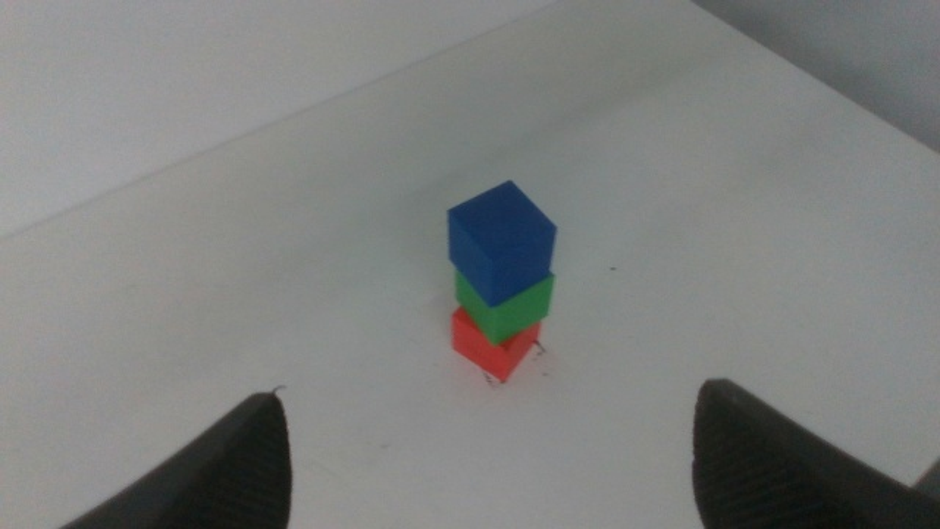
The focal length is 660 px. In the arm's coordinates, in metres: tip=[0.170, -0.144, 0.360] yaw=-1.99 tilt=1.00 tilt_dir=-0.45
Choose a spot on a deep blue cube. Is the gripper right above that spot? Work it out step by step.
Deep blue cube: at (501, 228)
Going straight down, the gripper lands: below the image
Offset right in the image ≈ 0.026 m
Offset up in the image ≈ 0.217 m
Image right, in the arm's axes = (cos(yaw), sin(yaw)) = (cos(-1.99), sin(-1.99)) = (-0.407, -0.913)
Image up, in the arm's axes = (-sin(yaw), cos(yaw)) = (0.913, -0.407)
Move = offset right × image right + offset up × image up = 0.026 × (-0.407, -0.913) + 0.217 × (0.913, -0.407) = (0.188, -0.112) m
Target = tip + move = (0.170, -0.144) + (0.188, -0.112) = (0.358, -0.256) m
Length of the move = √(0.188² + (-0.112)²) = 0.219 m
Lined up (within 0.02 m)? 0.219 ≥ 0.02, so no
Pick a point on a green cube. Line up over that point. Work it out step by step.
Green cube: at (501, 321)
Going straight down, the gripper lands: below the image
Offset right in the image ≈ 0.030 m
Offset up in the image ≈ 0.194 m
Image right, in the arm's axes = (cos(yaw), sin(yaw)) = (cos(-1.99), sin(-1.99)) = (-0.407, -0.913)
Image up, in the arm's axes = (-sin(yaw), cos(yaw)) = (0.913, -0.407)
Move = offset right × image right + offset up × image up = 0.030 × (-0.407, -0.913) + 0.194 × (0.913, -0.407) = (0.165, -0.106) m
Target = tip + move = (0.170, -0.144) + (0.165, -0.106) = (0.335, -0.250) m
Length of the move = √(0.165² + (-0.106)²) = 0.196 m
Lined up already (within 0.02 m)? 0.196 ≥ 0.02, so no
